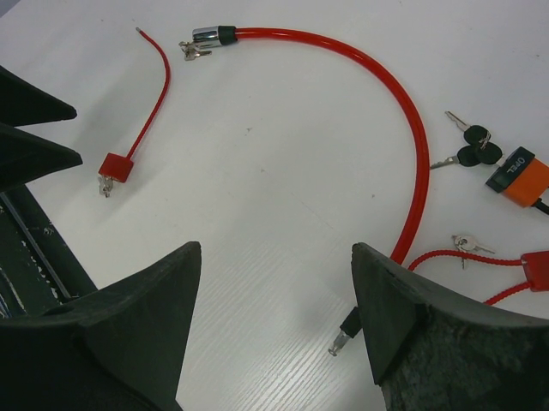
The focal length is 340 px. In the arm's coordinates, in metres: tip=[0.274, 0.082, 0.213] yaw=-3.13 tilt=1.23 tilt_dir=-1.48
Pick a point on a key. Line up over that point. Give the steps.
Key: at (491, 154)
Where the gripper would land: (322, 295)
Offset right in the image ~ 0.176 m
Offset up in the image ~ 0.129 m
Image right, in the arm's axes = (cos(yaw), sin(yaw)) = (cos(-3.13), sin(-3.13)) = (-1.000, -0.012)
Image up, in the arm's axes = (-sin(yaw), cos(yaw)) = (0.012, -1.000)
Move = offset right * image right + offset up * image up = 0.176 * (-1.000, -0.012) + 0.129 * (0.012, -1.000) = (-0.174, -0.131) m
Target = tip + move = (0.274, 0.082) + (-0.174, -0.131) = (0.100, -0.049) m
Length of the move = sqrt((-0.174)**2 + (-0.131)**2) = 0.218 m
Lined up to begin with (within 0.02 m)? 0.218 >= 0.02, so no
